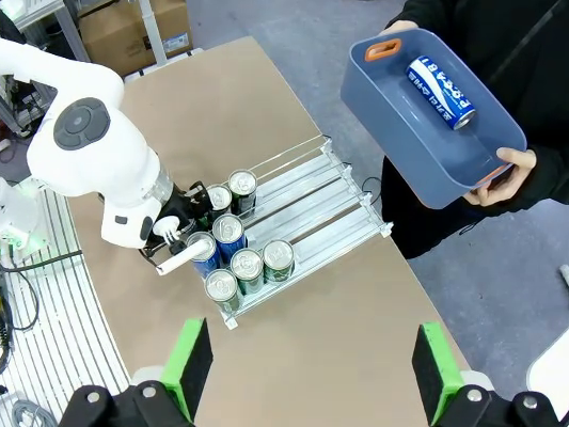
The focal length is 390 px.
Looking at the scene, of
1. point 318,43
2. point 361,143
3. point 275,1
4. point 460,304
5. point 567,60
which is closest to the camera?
point 567,60

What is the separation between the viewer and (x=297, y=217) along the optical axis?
781 millimetres

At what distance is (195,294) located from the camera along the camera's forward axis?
72.0 centimetres

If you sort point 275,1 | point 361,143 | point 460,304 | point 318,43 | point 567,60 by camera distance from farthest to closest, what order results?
point 275,1, point 318,43, point 361,143, point 460,304, point 567,60

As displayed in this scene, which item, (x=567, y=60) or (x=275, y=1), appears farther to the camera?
(x=275, y=1)

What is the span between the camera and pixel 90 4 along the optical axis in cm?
188.2

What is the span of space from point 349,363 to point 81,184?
0.55 m

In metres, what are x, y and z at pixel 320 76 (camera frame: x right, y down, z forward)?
(0.198, -0.775, 2.065)

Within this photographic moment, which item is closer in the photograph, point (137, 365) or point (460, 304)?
point (137, 365)

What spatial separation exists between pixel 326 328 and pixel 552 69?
612 mm

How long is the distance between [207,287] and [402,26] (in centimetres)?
56.6

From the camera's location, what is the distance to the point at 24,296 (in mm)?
827

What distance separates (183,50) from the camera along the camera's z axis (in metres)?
2.04

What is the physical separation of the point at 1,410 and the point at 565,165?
53.55 inches

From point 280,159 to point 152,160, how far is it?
16.10 inches

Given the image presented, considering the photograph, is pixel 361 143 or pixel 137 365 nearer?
pixel 137 365

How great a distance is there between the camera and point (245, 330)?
0.70m

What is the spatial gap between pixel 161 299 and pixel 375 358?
428 mm

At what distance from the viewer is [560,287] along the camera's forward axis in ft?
5.49

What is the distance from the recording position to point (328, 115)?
1975mm

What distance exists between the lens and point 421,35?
1.980 feet

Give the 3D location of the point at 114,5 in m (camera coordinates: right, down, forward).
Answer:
(-0.951, -1.150, 1.766)

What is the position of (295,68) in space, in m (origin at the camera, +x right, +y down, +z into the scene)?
(0.054, -0.823, 2.078)
